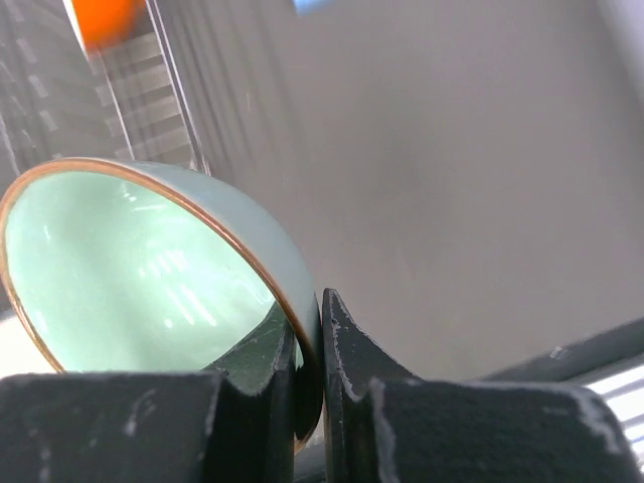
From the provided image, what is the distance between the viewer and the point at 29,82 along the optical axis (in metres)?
0.393

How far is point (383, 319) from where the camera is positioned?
0.374 meters

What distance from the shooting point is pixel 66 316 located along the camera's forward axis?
0.156 metres

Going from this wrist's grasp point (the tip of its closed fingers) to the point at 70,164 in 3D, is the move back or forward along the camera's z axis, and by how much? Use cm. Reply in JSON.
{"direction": "back", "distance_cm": 3.3}

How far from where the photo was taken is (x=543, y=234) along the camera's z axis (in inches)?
14.53

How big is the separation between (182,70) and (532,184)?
356 mm

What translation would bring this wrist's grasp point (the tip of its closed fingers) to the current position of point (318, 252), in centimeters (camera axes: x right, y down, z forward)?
(0.0, -1.3, 22.9)

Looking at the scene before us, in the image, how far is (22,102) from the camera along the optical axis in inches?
15.45

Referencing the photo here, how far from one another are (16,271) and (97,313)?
1.29 inches

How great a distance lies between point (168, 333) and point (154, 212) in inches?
2.12

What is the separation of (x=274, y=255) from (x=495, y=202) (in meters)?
0.316

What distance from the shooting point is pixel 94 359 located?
6.30 inches

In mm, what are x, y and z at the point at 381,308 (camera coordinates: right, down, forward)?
(57, 60, 374)

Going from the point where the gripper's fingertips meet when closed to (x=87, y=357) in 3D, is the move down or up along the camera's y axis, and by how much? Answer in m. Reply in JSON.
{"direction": "down", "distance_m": 0.026}

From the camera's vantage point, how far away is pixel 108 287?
0.536 feet

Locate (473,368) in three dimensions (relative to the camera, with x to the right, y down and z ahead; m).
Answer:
(0.143, 0.117, 0.369)

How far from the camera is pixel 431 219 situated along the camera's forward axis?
1.226ft

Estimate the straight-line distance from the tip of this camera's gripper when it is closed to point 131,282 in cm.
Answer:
7.9

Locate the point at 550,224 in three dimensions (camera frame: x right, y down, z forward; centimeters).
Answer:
(21.6, -1.9, 36.9)

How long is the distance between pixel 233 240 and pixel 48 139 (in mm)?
397

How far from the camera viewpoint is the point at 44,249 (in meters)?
0.147

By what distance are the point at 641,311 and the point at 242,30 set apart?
466 millimetres
